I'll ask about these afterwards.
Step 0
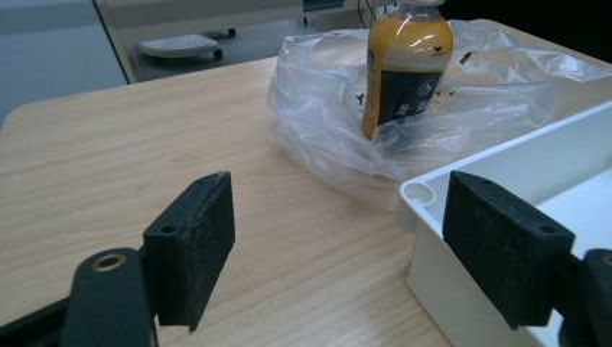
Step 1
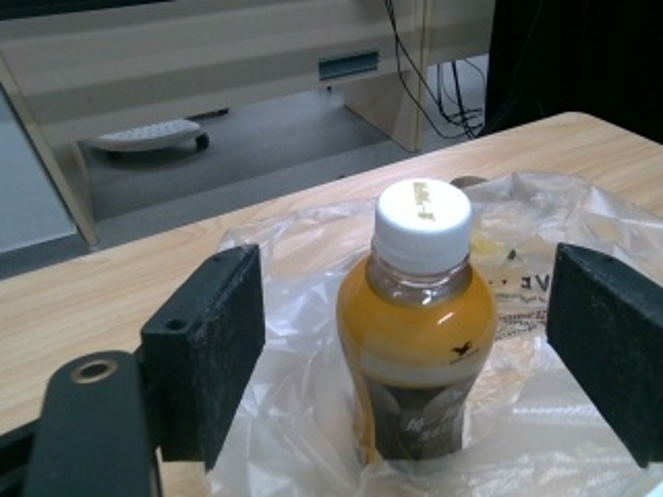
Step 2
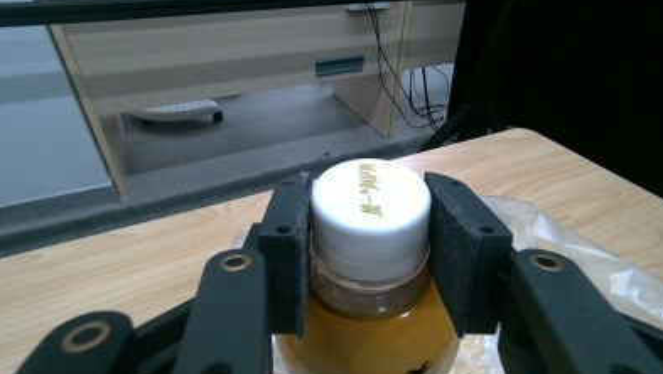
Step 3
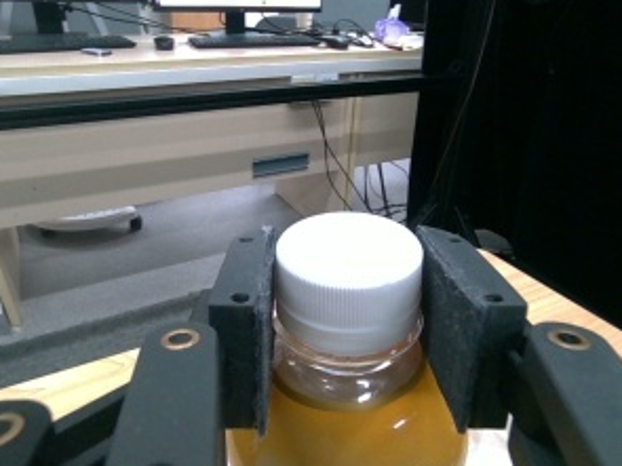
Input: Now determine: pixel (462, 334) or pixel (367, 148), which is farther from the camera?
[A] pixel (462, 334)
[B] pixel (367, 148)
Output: B
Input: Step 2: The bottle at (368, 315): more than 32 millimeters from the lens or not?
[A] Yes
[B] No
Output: A
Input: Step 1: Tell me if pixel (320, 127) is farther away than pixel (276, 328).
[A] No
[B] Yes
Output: B
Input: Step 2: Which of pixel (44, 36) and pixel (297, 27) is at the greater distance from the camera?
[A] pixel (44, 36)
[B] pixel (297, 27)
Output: B
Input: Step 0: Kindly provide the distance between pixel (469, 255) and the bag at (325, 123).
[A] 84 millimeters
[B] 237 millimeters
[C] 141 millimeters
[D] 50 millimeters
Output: C
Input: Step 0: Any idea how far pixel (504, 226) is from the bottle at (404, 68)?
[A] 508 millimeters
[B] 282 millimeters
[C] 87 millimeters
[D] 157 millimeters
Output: D
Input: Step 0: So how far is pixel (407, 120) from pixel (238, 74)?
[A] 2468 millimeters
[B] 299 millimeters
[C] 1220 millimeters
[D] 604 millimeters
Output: B
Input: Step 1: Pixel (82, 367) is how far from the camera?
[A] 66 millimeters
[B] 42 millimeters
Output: A
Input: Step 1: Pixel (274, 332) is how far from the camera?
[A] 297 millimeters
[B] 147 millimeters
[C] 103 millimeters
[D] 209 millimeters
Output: D
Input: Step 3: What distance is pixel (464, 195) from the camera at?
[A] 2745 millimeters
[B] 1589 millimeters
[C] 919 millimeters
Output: B
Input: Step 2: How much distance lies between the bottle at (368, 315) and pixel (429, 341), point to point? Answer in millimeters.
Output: 15 millimeters.
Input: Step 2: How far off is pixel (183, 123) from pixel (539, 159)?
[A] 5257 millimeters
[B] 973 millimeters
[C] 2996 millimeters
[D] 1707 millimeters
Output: D
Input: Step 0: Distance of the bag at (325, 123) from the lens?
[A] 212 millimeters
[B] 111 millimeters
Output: A
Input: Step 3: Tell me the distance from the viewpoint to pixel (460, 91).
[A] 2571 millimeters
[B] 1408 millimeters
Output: B
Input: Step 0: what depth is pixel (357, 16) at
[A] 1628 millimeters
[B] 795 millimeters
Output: A
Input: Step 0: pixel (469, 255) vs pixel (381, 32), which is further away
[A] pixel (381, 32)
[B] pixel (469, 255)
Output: A
